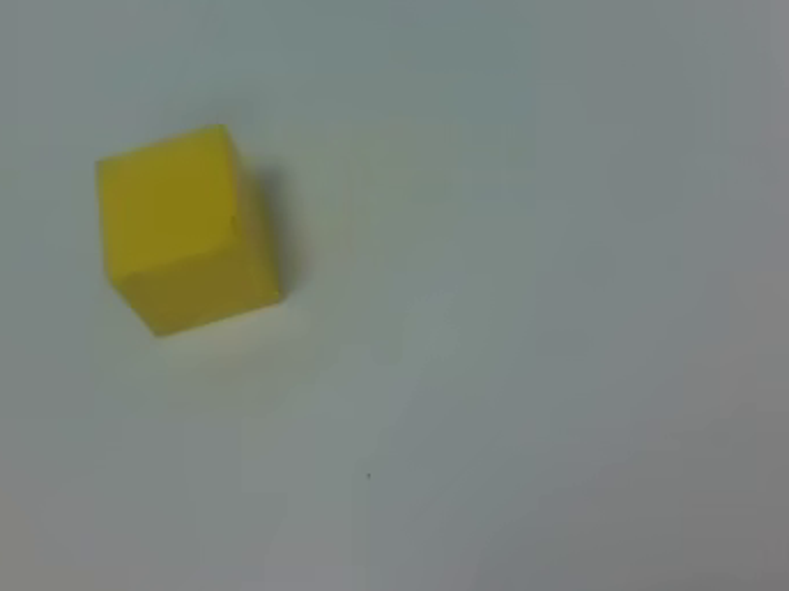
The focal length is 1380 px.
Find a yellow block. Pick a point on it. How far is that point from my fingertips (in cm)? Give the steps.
Where the fingertips would meet: at (290, 451), depth ≈ 12.0 cm
Yellow block: at (185, 231), depth ≈ 38.8 cm
Ahead = object depth - fingertip depth = 38.8 - 12.0 = 26.8 cm
Right of the fingertips ≈ -1.9 cm
Down from the fingertips ≈ 0.7 cm
Straight-line distance = √(ahead² + right² + down²) = √(26.8² + (-1.9)² + 0.7²) = 26.9 cm
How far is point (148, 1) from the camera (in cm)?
51.0
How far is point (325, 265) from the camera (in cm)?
42.5
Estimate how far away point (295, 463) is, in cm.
39.0
